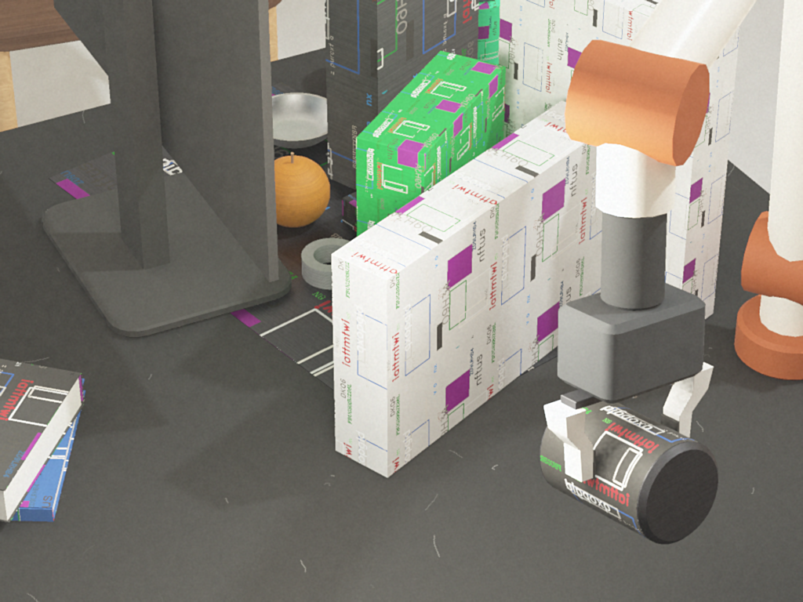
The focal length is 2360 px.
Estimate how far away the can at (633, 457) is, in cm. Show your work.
True size ≈ 7.2 cm
Edge pixels: (605, 515), (652, 420)
Size in pixels = √((652 - 605)² + (515 - 420)²) = 106 px
Depth = focal length × true size / size in pixels = 2360 × 7.2 / 106 = 160.3 cm
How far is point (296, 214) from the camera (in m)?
2.128
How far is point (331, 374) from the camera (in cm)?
198.0
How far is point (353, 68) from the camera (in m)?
2.135
